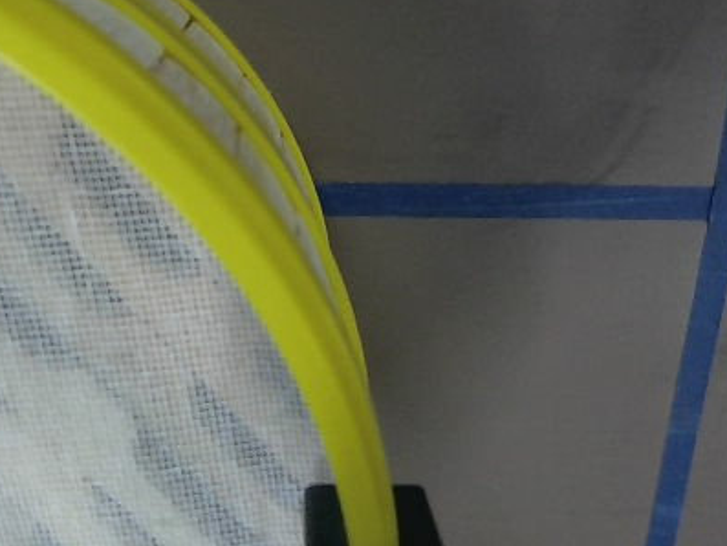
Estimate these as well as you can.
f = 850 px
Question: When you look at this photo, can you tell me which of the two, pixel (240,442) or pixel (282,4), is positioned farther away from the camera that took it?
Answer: pixel (282,4)

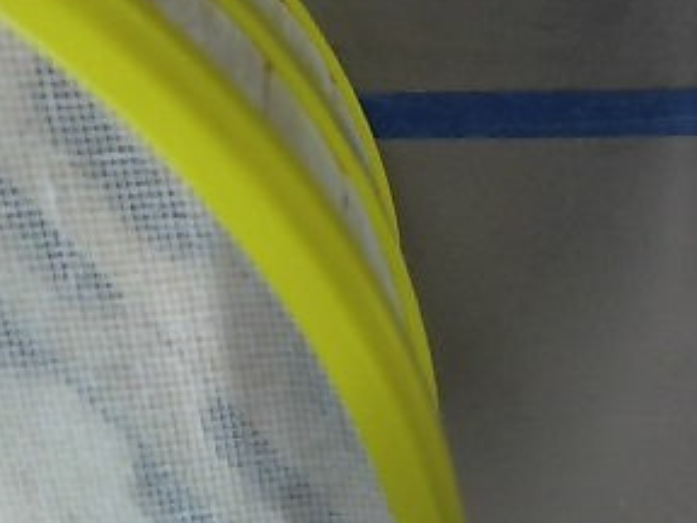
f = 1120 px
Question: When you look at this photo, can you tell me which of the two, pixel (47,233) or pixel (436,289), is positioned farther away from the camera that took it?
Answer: pixel (436,289)

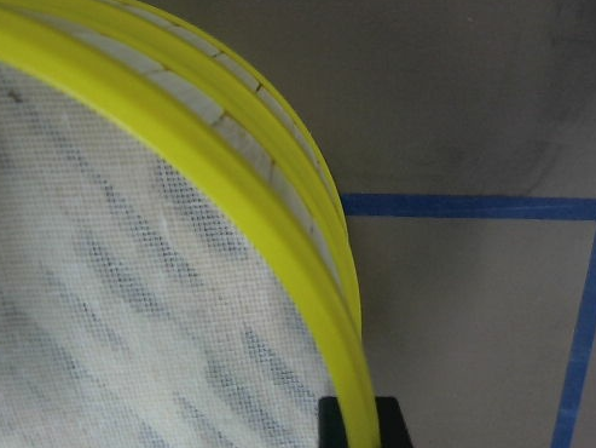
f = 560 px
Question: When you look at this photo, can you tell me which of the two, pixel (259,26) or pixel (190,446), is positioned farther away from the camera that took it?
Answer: pixel (259,26)

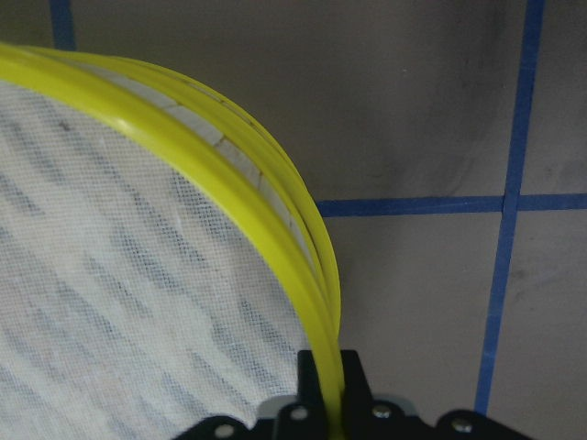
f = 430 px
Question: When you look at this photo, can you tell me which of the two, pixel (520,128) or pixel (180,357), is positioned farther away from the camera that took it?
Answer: pixel (520,128)

